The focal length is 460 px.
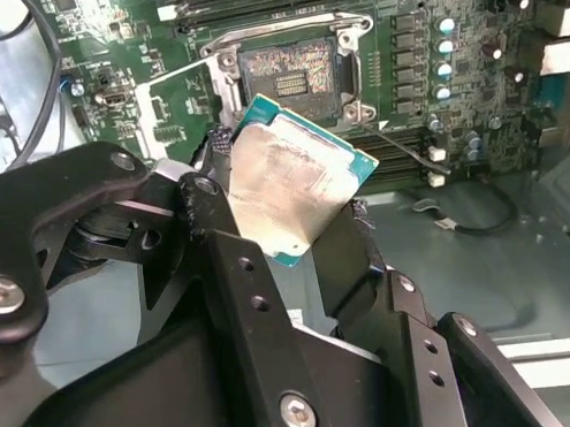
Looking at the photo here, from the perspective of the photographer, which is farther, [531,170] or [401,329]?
[531,170]

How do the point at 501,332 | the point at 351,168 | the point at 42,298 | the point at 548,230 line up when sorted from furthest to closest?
the point at 548,230, the point at 501,332, the point at 351,168, the point at 42,298

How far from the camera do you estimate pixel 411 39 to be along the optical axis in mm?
272

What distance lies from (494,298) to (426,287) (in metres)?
0.035

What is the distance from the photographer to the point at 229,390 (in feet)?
0.216

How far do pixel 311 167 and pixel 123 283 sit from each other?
202 mm

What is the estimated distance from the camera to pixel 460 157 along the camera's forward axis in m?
0.323

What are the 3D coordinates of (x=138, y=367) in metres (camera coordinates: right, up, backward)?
(-0.021, -0.022, -0.063)

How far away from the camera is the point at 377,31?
272 mm

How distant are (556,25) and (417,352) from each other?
0.237m

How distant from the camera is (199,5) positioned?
10.05 inches

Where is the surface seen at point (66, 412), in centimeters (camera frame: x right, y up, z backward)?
(-2.7, -2.4, -5.3)

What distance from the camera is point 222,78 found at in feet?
0.900

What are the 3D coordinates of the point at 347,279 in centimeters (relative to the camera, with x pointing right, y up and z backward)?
(1.8, -1.9, -13.3)

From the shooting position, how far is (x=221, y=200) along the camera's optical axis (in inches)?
4.36

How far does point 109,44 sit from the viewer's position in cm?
26.8

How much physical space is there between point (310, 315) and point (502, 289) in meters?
0.104

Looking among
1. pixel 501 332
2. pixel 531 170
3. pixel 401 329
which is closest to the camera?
pixel 401 329

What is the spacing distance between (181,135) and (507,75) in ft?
0.682

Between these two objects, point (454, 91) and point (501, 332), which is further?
point (454, 91)

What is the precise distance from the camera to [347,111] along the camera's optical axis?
294 mm

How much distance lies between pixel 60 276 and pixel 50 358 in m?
0.195

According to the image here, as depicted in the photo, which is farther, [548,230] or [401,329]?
[548,230]
